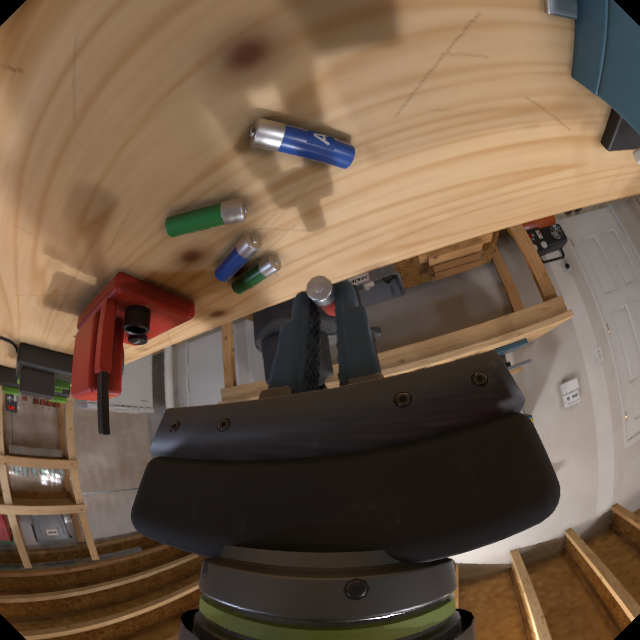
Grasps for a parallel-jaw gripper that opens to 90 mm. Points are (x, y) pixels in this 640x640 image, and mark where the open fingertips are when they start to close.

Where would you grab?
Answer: [[288, 164], [319, 107]]

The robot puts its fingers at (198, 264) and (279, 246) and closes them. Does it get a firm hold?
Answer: No

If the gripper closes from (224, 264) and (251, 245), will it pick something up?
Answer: No

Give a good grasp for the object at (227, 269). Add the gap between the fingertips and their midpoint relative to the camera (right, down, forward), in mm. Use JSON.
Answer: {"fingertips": [[211, 273], [268, 233]], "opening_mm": 65, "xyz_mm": [-62, -48, 183]}

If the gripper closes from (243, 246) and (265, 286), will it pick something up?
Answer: No

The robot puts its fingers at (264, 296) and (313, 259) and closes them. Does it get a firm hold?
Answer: No

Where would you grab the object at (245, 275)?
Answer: [[228, 286], [284, 251]]

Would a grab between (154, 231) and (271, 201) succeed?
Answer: Yes

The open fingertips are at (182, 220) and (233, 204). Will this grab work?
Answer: No

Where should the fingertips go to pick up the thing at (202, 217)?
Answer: [[197, 192], [215, 229]]

